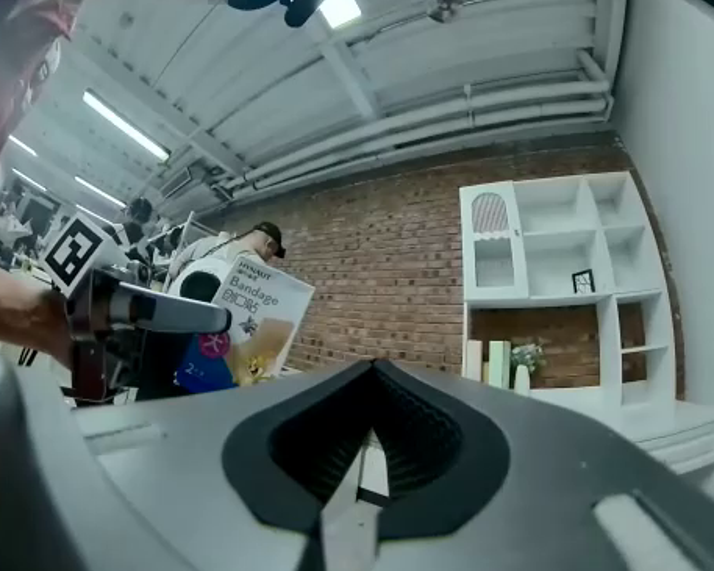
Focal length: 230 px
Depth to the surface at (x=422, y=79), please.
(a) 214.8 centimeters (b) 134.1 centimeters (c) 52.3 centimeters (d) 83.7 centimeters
(b) 134.1 centimeters
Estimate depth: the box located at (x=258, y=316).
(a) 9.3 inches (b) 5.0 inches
(a) 9.3 inches
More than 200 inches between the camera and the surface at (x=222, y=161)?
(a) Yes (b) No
(b) No
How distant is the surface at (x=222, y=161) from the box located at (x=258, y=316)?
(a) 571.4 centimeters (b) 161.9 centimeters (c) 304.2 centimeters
(c) 304.2 centimeters
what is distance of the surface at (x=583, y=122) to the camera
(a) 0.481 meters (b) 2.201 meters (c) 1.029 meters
(c) 1.029 meters
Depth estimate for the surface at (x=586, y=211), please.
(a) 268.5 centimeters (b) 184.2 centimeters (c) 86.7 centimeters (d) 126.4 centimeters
(c) 86.7 centimeters
